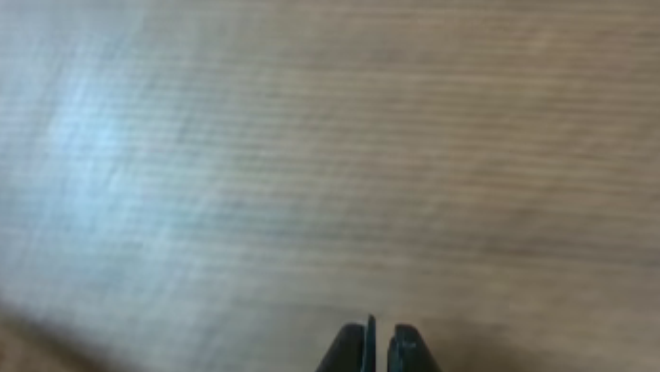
Guess how far the spot at pixel (x=590, y=367) is from the lens. Measure in cm. Number only.
10.5
Would you say the spot at pixel (x=342, y=168) sits under 9 cm away from the camera? (yes/no)
no
Which has the larger distance to the camera, the spot at pixel (x=140, y=205) or the spot at pixel (x=624, y=218)?
spot at pixel (x=140, y=205)
the camera and the spot at pixel (x=386, y=96) more than 18 cm apart? (yes/no)
no
In this picture, how far from the camera is the spot at pixel (x=325, y=273) (cm)? Number only.
11.8
Determine the distance from the spot at pixel (x=325, y=273) to the spot at pixel (x=386, y=96). Measure in cm. Number only.
3.6
the depth at the spot at pixel (x=535, y=178) (cm)? Number only.
11.1
